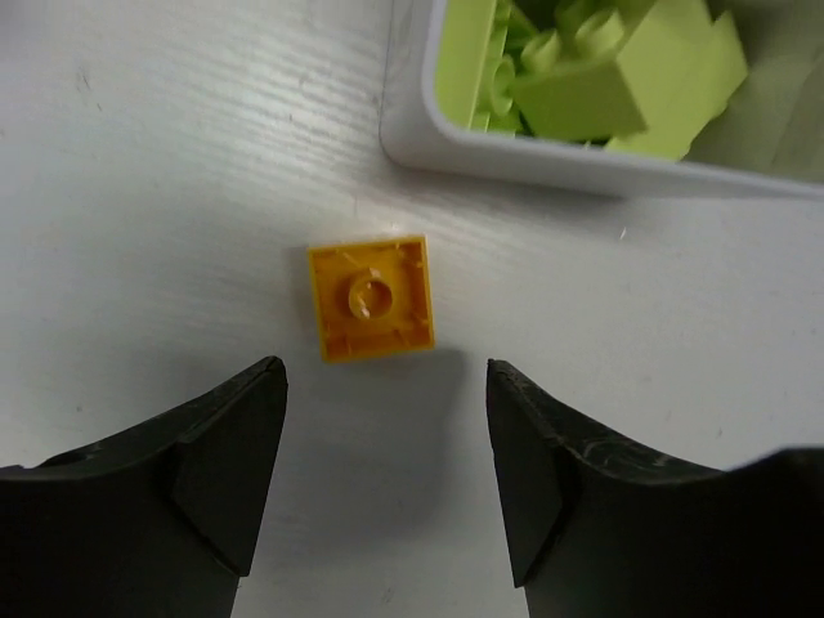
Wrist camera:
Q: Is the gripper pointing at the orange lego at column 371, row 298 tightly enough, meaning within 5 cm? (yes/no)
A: Yes.
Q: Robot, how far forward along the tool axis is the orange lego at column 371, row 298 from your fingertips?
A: 1.0 cm.
